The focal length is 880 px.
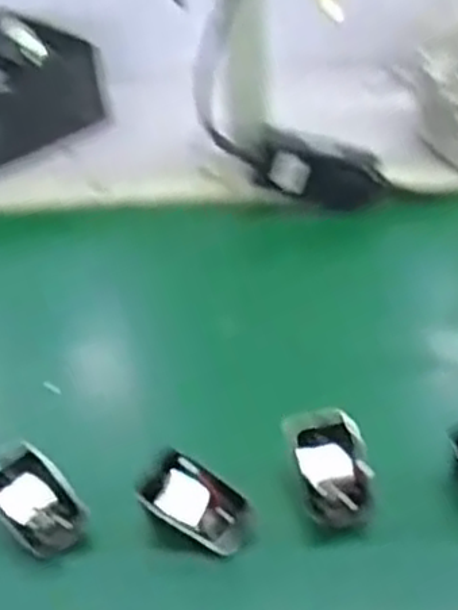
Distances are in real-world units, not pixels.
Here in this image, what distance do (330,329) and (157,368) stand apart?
22.4 cm

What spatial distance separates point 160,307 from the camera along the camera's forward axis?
106.6 cm

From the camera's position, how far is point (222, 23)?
742mm

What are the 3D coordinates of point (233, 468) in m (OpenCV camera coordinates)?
(0.005, 0.199, 1.061)

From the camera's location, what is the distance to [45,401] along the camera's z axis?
1097 millimetres

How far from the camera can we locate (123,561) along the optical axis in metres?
0.552

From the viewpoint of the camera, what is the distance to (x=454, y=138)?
0.834 meters

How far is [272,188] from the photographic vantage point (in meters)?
0.814

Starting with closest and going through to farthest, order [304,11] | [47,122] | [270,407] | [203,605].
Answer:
[203,605]
[47,122]
[270,407]
[304,11]

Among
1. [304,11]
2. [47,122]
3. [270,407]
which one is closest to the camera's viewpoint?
[47,122]

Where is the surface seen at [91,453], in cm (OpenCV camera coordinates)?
(-17.3, 18.7, 109.9)

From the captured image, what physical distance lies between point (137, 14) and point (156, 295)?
1.825 feet

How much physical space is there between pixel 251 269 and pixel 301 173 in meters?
0.233

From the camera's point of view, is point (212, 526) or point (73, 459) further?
point (73, 459)

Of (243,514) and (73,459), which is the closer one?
(243,514)

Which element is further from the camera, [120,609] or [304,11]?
[304,11]

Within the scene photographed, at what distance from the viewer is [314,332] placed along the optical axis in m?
1.000

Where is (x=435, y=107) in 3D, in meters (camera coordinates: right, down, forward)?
(0.197, -0.188, 0.835)

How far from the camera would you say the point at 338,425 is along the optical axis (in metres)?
0.577

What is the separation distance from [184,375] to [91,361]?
12.4cm

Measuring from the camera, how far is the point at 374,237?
95.4 cm

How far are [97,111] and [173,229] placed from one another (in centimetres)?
16.2

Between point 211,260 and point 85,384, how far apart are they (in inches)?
9.08
